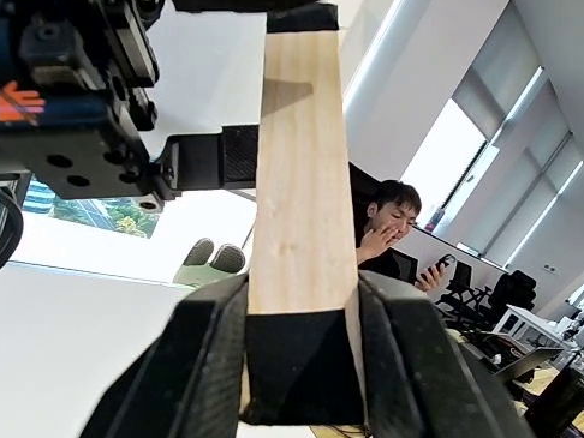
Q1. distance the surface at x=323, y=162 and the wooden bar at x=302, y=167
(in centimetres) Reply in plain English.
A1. I'd say 0.7 centimeters.

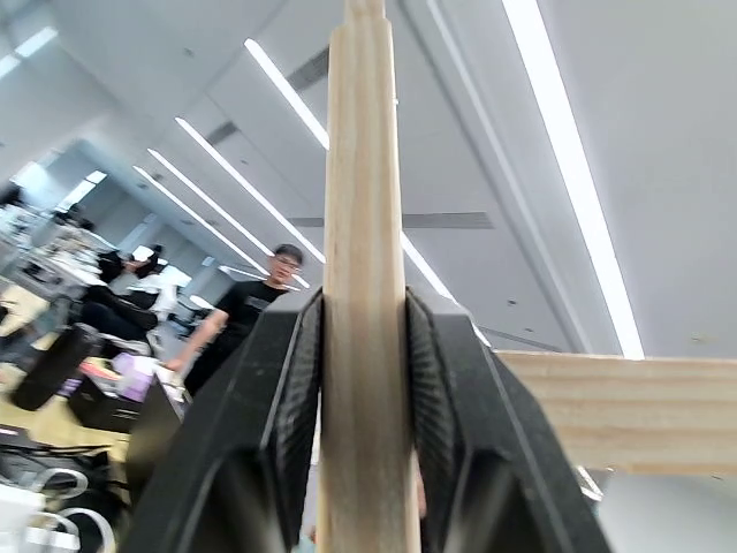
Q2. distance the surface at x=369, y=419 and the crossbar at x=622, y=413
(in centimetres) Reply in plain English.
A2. I'd say 7.9 centimeters.

